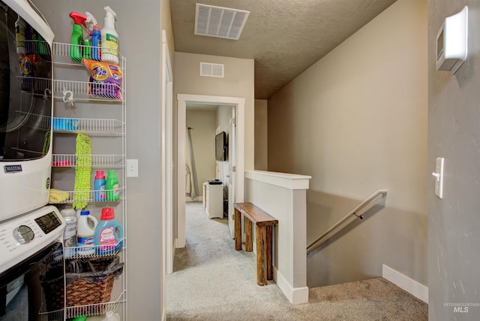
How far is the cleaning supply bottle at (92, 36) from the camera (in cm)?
126.0
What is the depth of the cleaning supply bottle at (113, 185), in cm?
130.5
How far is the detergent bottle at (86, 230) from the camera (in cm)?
128.0
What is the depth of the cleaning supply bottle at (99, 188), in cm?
129.2
